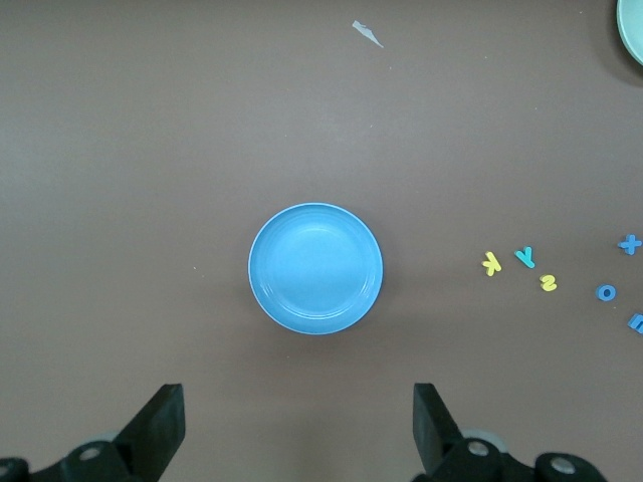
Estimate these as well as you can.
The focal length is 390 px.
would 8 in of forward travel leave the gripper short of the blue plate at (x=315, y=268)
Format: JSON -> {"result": true}
